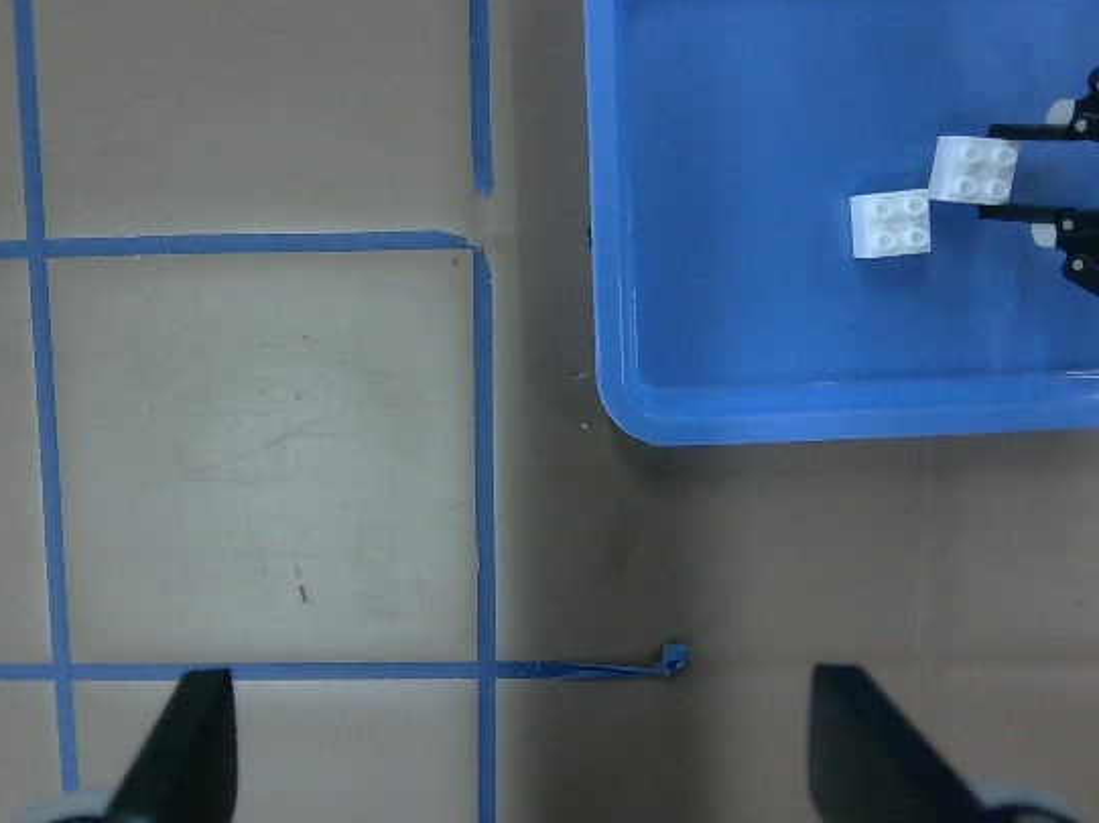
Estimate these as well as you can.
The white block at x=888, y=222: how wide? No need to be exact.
Approx. 4 centimeters.
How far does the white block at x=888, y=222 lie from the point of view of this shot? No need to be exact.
Approx. 47 centimeters.
